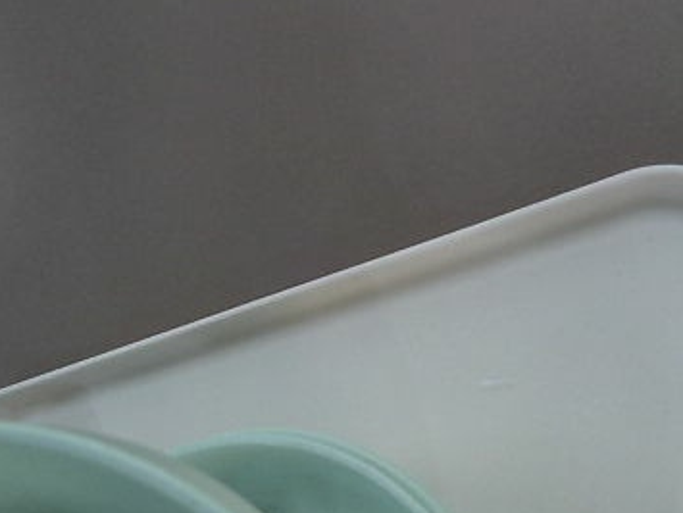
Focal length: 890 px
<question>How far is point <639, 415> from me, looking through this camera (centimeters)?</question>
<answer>26</answer>
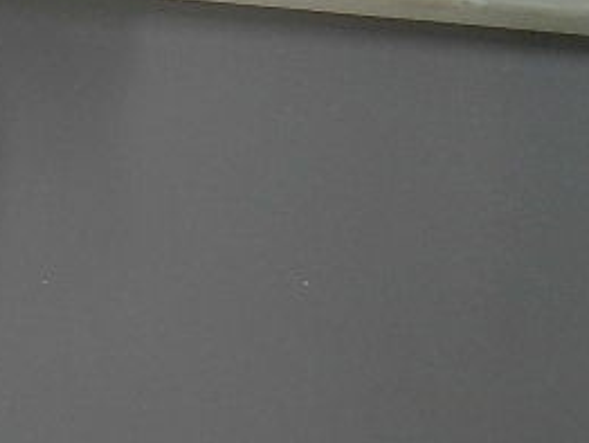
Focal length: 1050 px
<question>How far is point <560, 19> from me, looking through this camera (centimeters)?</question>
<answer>43</answer>
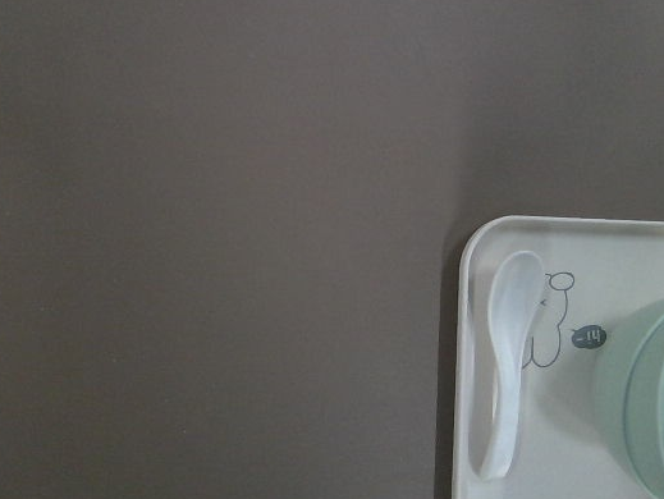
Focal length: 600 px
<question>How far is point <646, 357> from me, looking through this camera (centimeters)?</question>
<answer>33</answer>
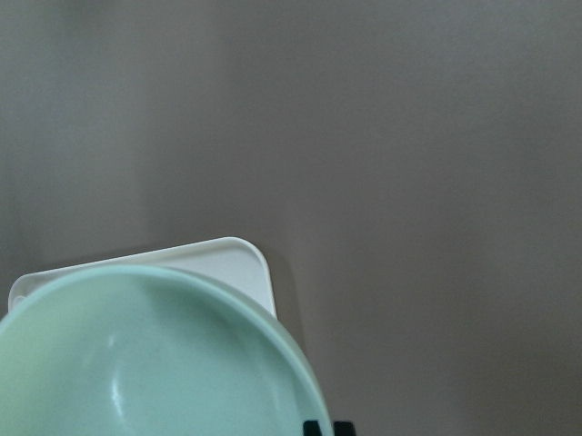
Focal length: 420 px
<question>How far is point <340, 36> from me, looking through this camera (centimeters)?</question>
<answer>33</answer>
